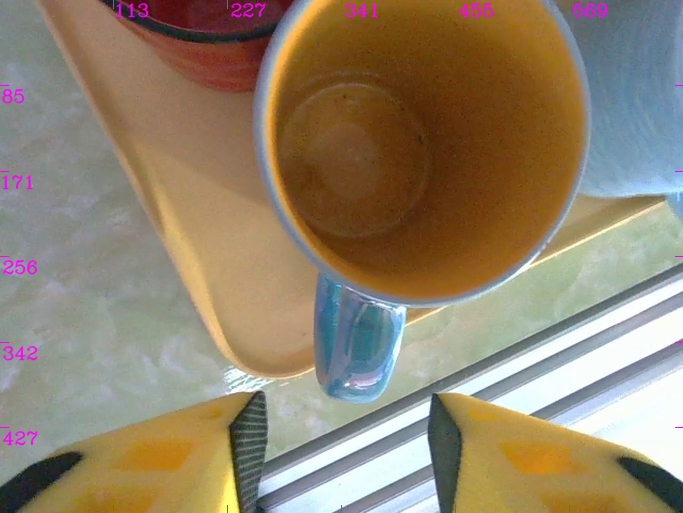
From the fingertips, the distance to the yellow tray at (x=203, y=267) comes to 134 millimeters.
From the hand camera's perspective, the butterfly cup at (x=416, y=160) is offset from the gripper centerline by 11 millimeters up.
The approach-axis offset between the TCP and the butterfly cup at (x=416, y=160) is 140 millimeters.
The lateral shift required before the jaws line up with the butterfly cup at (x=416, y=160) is 34 millimeters to the right.
